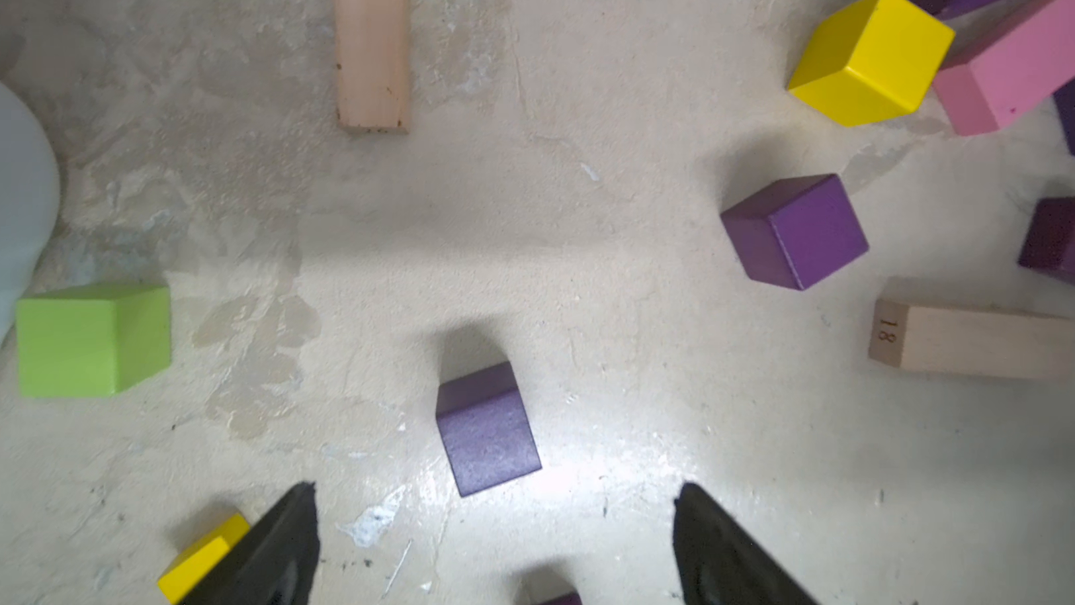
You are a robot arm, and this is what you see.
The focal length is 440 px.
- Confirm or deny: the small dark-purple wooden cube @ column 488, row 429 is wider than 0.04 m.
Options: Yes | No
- No
